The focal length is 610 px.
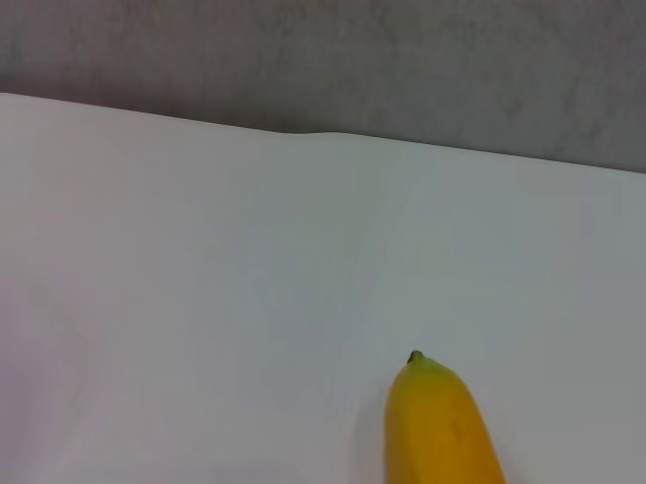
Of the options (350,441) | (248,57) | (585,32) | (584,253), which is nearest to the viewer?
(350,441)

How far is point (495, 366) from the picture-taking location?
31.6 cm

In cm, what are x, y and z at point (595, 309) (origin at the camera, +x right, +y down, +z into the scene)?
(15.5, 3.8, 36.1)

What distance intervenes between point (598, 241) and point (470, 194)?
99mm

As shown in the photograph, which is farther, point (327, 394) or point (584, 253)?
point (584, 253)

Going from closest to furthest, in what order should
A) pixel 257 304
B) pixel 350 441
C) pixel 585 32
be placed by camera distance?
1. pixel 350 441
2. pixel 257 304
3. pixel 585 32

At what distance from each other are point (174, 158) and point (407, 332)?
27.1 centimetres

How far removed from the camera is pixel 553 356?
32.5 centimetres

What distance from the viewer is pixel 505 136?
1.785ft

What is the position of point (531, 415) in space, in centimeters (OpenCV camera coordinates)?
(9.5, 8.2, 29.1)

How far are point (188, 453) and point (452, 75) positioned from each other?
390mm

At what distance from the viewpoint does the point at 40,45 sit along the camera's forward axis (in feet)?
2.004

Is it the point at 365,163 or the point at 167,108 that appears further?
the point at 167,108

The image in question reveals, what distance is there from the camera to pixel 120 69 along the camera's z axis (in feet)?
1.993

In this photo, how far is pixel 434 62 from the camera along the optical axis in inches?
20.70

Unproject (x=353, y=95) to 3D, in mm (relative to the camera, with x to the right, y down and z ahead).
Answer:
(22, -136, 562)

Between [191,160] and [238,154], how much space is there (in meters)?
0.041

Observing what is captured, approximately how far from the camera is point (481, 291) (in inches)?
14.53

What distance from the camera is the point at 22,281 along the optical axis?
1.162 ft

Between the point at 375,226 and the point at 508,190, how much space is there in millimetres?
127

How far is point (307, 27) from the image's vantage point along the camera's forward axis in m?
0.541

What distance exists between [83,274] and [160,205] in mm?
92
